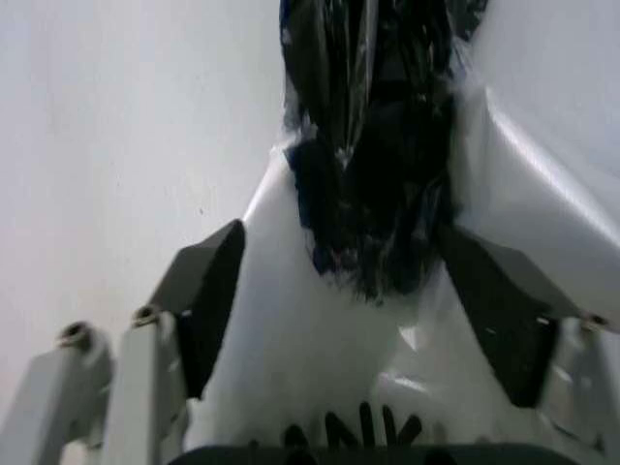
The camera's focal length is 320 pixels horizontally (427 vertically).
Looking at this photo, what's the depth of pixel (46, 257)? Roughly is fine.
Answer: 34 cm.
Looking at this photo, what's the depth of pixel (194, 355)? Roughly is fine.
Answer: 9 cm.
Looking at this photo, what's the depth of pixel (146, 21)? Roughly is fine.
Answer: 21 cm.
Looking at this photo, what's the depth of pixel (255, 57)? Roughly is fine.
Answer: 18 cm.
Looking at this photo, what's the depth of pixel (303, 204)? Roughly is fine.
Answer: 14 cm.
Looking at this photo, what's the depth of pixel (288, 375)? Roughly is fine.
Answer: 15 cm.
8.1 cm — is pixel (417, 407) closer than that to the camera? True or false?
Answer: False.
